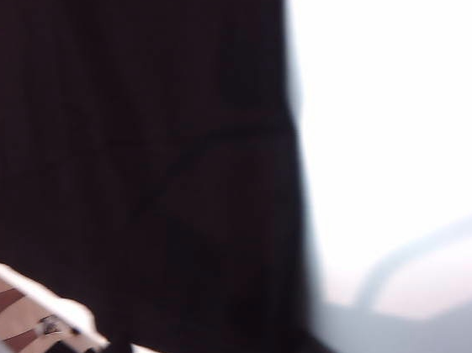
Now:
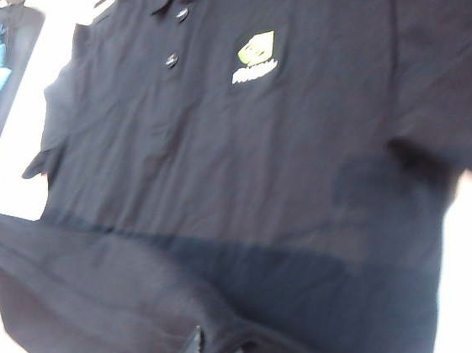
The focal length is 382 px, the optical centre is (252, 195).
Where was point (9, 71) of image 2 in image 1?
out of view
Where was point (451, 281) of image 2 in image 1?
out of view
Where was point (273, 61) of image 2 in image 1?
out of view
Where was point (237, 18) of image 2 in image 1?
out of view
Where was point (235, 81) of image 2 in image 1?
out of view
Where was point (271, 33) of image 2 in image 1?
out of view
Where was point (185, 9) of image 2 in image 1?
out of view
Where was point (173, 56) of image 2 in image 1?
out of view
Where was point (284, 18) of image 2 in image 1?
out of view
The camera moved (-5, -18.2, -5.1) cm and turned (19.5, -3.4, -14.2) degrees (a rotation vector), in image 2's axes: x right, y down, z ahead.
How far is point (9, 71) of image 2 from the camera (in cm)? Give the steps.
Same point in image 1: out of view, so can't triangulate
Depth ≈ 74.2 cm
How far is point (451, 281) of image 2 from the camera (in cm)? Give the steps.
Same point in image 1: out of view, so can't triangulate
Depth ≈ 16.8 cm
